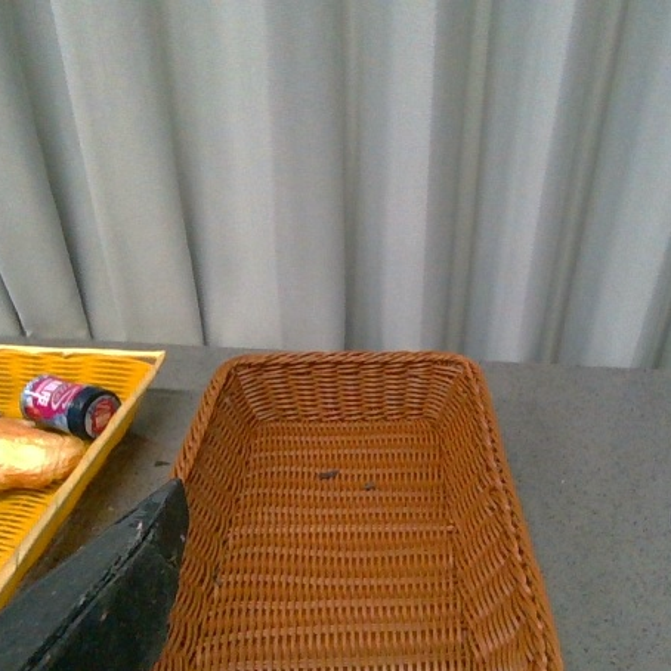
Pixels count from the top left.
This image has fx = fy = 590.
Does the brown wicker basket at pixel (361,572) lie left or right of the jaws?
left
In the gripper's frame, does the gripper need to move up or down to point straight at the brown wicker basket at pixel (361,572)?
down
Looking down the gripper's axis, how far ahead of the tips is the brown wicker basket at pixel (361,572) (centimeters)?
20.6
